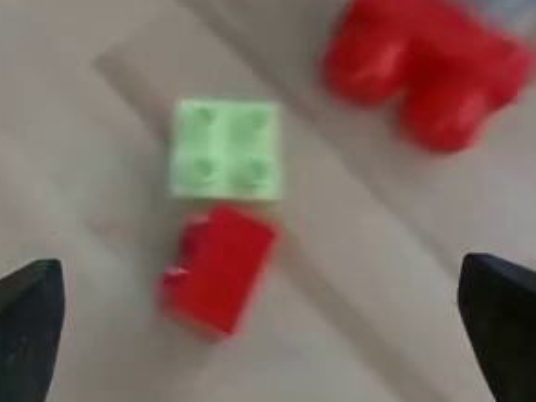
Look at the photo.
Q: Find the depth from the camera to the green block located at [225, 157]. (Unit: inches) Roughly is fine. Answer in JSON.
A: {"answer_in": 7}
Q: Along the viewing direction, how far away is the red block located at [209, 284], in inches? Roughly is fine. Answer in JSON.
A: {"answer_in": 6}
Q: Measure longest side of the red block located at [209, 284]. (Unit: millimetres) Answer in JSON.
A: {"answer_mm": 31}
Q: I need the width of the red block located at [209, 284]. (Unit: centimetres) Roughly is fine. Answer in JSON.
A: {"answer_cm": 2}
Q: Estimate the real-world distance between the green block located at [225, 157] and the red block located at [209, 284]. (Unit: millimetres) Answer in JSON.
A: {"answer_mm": 42}
